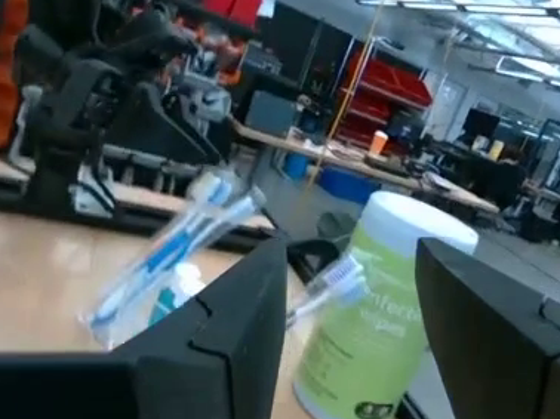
- up/down move to align with the toothbrush at (347, 292) (tool frame) (inches; positive means down): 6.3
- fingers to the toothbrush at (347, 292) forward along the gripper's pointing direction (inches): 8.6
